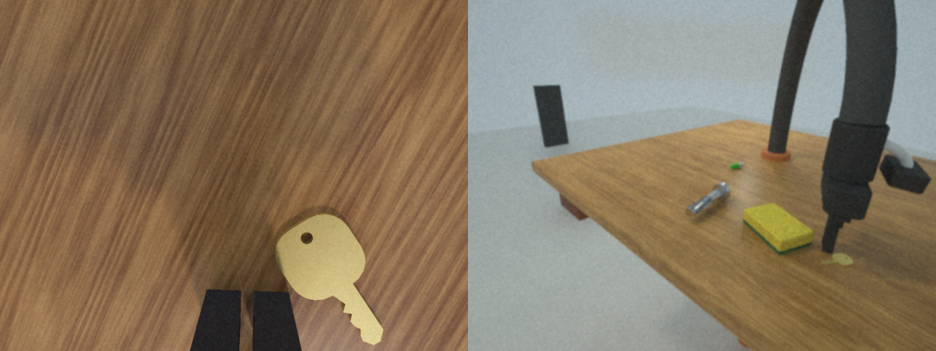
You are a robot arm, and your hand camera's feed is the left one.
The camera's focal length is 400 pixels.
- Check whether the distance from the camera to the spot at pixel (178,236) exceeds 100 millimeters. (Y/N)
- Y
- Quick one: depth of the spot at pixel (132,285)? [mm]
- about 140 millimeters
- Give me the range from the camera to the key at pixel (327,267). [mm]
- about 131 millimeters
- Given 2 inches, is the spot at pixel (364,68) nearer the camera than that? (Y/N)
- N
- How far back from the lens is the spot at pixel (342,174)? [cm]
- about 12.9 centimeters
